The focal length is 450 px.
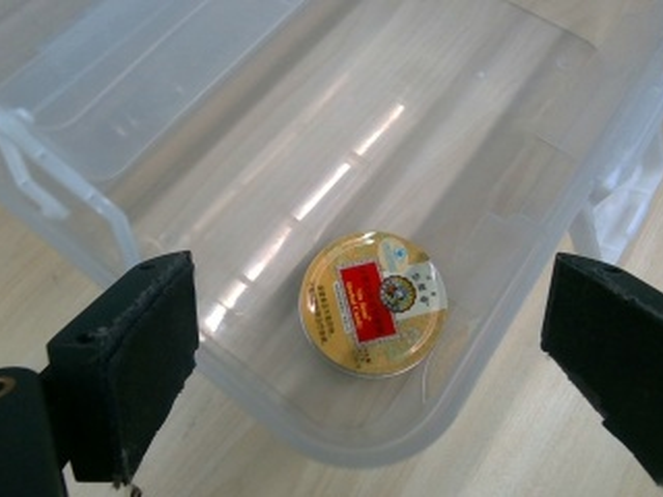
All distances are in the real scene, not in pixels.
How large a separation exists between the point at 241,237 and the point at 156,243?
0.05 metres

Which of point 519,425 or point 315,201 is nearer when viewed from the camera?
point 519,425

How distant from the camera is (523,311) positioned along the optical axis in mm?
240

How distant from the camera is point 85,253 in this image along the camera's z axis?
24.6 centimetres

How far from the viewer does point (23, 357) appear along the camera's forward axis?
0.23m

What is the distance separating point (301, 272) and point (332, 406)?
0.07m

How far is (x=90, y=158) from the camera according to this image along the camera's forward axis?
27.0 cm

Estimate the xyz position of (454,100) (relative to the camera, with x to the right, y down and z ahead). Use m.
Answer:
(0.079, -0.095, 0.289)

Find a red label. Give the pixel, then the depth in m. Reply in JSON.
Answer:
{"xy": [373, 305], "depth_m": 0.212}

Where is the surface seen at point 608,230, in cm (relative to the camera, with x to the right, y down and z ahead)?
(11.5, -0.7, 18.6)

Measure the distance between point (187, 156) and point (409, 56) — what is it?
16.0cm

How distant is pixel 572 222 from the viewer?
174mm

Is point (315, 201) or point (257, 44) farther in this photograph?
point (257, 44)

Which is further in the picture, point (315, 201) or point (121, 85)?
point (121, 85)

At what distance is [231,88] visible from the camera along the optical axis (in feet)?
0.95

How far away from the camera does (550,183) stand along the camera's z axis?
267 millimetres

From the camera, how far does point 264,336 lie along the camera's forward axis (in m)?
0.23

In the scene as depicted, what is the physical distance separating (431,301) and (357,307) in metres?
0.04
